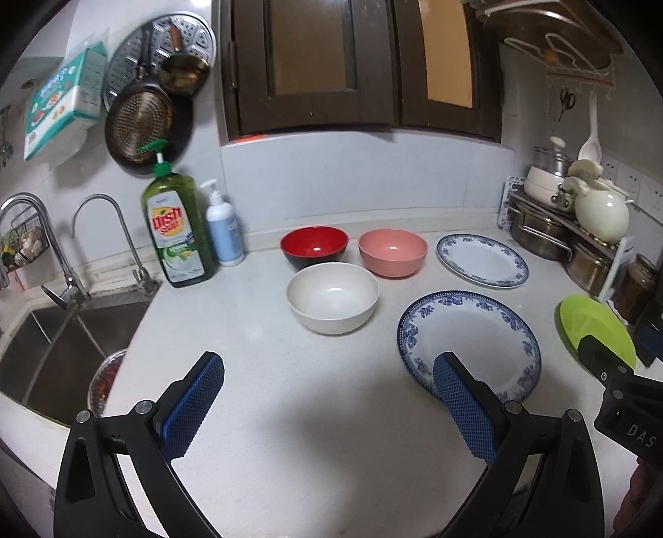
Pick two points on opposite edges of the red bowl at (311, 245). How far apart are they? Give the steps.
Physical size ~ 11.6 cm
Edge pixels: (283, 252), (348, 238)
Size in pixels = sqrt((348 - 283)**2 + (252 - 238)**2) = 66 px
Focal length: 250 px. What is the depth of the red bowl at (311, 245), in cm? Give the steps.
Distance = focal length * physical size / size in pixels = 250 * 11.6 / 66 = 43.9 cm
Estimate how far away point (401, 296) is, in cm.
38.9
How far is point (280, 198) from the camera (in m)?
0.498
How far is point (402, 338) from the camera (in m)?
0.300
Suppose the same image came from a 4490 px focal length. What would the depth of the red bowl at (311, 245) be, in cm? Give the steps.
Distance = focal length * physical size / size in pixels = 4490 * 11.6 / 66 = 789.2 cm
